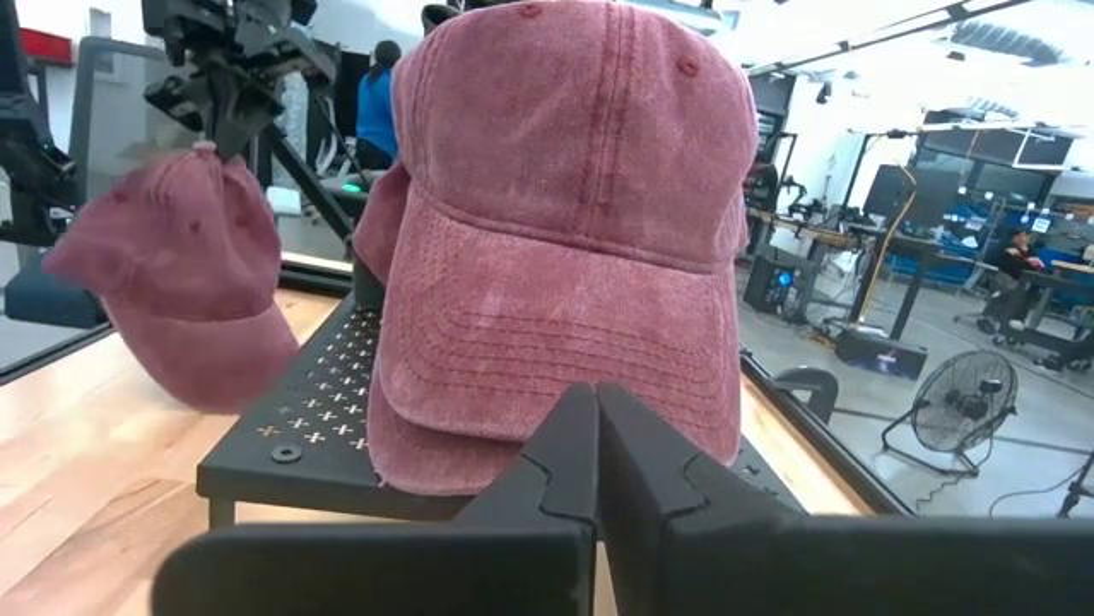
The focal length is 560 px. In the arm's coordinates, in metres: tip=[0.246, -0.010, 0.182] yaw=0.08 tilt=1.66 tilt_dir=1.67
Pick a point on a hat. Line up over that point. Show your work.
Hat: at (183, 271)
Where the gripper would land: below the picture
Gap right in the picture ~ -0.247 m
Gap up in the picture ~ 0.275 m
Picture right, in the arm's axes = (cos(yaw), sin(yaw)) = (cos(0.08), sin(0.08)) = (0.997, 0.080)
Picture up, in the arm's axes = (-sin(yaw), cos(yaw)) = (-0.080, 0.997)
Move = gap right * picture right + gap up * picture up = -0.247 * (0.997, 0.080) + 0.275 * (-0.080, 0.997) = (-0.268, 0.254) m
New position = tip + move = (0.246, -0.010) + (-0.268, 0.254) = (-0.022, 0.244) m
Length of the move = sqrt((-0.268)**2 + 0.254**2) = 0.369 m
Lined up already (within 0.02 m)? 0.369 >= 0.02, so no
